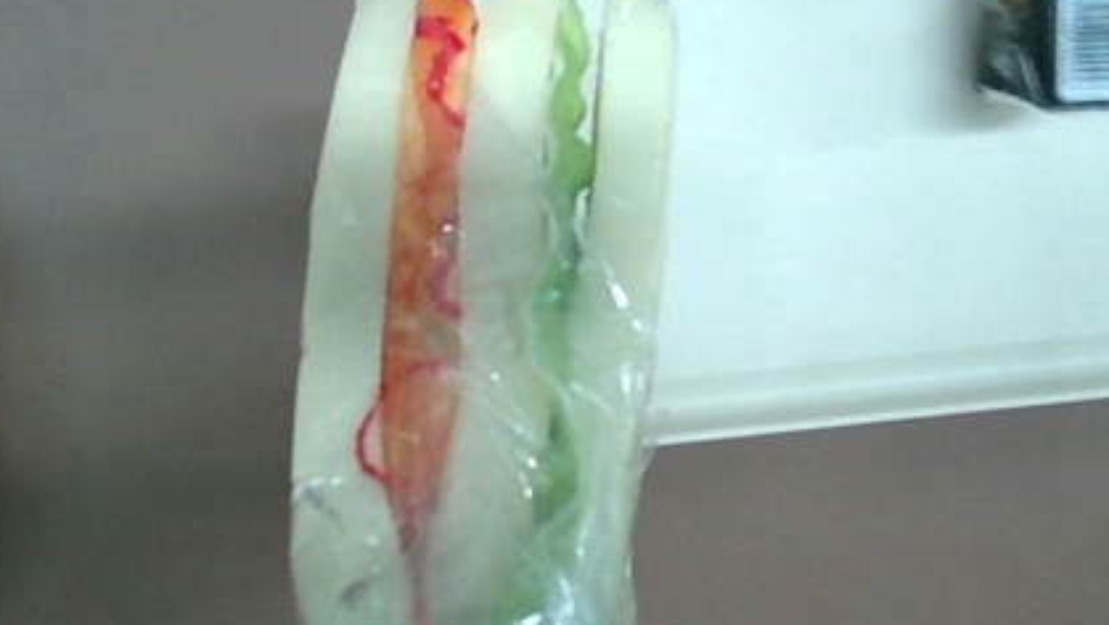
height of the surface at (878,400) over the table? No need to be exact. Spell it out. zero millimetres
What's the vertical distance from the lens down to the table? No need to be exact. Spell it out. three hundred thirty-seven millimetres
